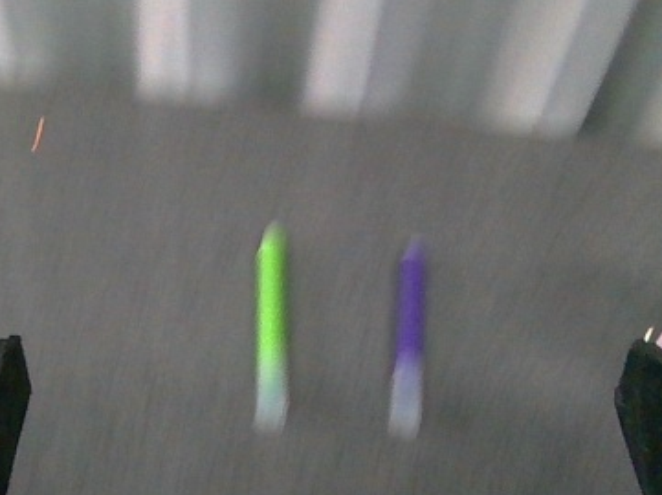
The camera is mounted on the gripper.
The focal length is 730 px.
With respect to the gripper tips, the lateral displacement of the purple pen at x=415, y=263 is 0.101m to the right.
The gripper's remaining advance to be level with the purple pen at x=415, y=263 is 0.324m.
